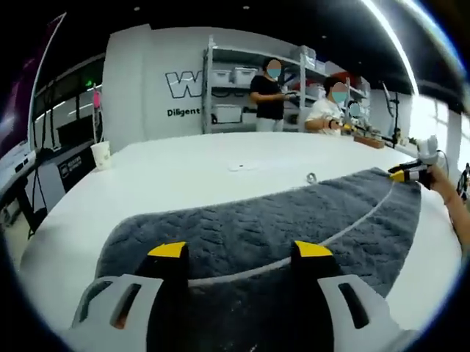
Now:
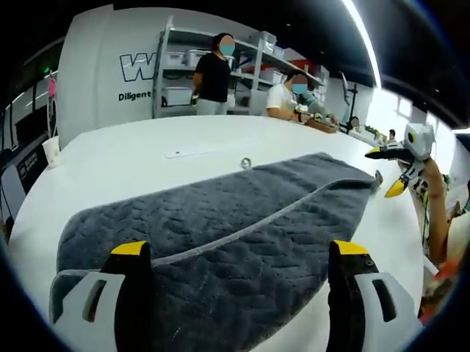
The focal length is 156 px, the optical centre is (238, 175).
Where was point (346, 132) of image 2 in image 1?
[393, 146]
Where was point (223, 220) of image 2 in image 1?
[300, 232]
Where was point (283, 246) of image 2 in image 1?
[358, 257]
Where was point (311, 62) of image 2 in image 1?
[352, 74]
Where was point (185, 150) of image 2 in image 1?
[248, 164]
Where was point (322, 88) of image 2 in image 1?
[365, 101]
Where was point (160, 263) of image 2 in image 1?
[239, 277]
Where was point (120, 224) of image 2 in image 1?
[186, 232]
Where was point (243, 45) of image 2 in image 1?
[286, 62]
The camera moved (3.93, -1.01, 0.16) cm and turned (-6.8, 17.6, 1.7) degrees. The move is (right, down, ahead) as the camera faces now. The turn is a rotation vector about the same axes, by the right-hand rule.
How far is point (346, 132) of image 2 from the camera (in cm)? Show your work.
Match in image 1: (393, 146)
Lens distortion: too large to triangulate
Estimated depth ≈ 172.2 cm
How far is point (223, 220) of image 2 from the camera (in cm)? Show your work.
Match in image 1: (300, 232)
Lens distortion: too large to triangulate
Estimated depth ≈ 18.5 cm
